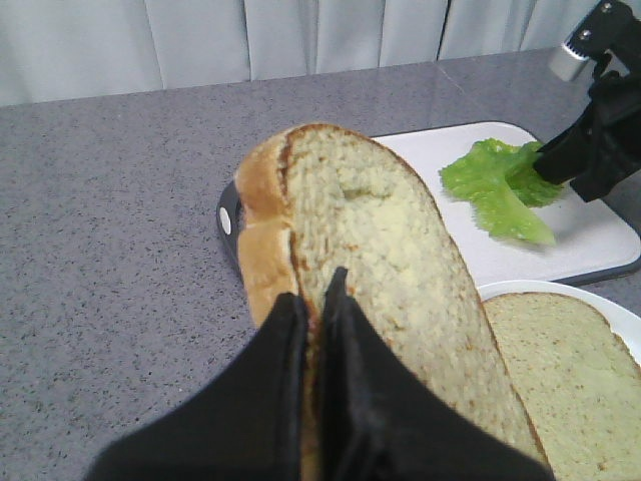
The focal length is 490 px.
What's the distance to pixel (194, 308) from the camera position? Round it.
Roughly 38 centimeters

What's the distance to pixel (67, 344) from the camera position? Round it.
Roughly 35 centimeters

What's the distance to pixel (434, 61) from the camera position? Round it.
Roughly 73 centimeters

